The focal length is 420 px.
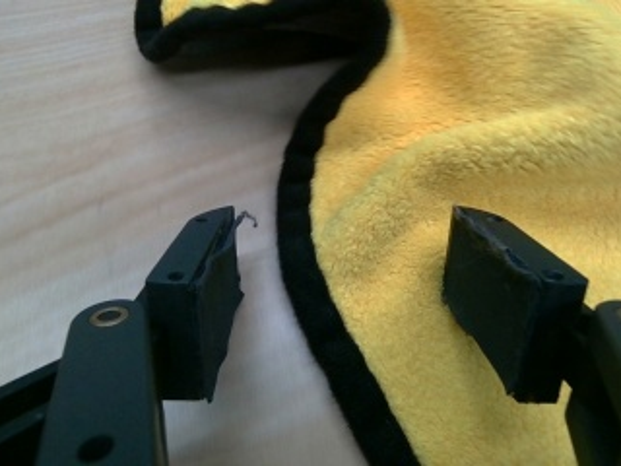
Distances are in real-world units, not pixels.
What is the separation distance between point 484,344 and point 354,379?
0.026 metres

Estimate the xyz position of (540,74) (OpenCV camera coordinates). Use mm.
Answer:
(58, -40, 106)

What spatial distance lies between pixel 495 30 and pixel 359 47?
52mm

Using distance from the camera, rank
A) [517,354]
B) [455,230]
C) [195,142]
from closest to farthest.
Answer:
[517,354], [455,230], [195,142]

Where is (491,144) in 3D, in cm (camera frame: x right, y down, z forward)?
(4.4, -2.1, 10.3)

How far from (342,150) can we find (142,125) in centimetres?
6.6

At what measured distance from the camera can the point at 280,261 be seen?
0.111 meters

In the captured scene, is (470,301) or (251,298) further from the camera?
(251,298)

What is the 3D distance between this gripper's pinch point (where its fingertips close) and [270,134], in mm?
47

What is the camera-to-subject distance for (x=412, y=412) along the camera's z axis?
3.29 inches

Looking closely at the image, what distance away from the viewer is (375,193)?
10.3cm

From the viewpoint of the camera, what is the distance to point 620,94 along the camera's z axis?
0.329ft

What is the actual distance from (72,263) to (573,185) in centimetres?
12.9

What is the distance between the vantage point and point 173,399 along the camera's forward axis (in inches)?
2.82

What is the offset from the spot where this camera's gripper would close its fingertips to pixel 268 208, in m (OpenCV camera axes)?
(-0.019, -0.014, 0.006)

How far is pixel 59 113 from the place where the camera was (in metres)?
0.135

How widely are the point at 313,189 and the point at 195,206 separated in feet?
0.119

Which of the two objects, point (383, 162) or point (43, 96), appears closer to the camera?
point (383, 162)

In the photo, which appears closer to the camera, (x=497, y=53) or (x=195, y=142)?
(x=497, y=53)

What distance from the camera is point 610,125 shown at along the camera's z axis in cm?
9.9

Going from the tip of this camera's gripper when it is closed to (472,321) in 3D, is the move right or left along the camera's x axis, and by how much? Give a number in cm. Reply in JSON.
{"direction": "right", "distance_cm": 2.5}

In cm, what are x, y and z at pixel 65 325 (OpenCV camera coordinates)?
(-6.1, 2.3, 10.3)

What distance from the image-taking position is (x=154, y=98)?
0.139m

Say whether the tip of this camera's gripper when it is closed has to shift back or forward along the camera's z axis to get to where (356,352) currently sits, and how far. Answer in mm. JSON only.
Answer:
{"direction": "back", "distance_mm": 25}

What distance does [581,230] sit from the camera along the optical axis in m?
0.103

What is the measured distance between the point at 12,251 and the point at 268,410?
0.268 ft

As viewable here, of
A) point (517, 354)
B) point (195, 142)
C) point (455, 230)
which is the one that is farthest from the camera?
point (195, 142)
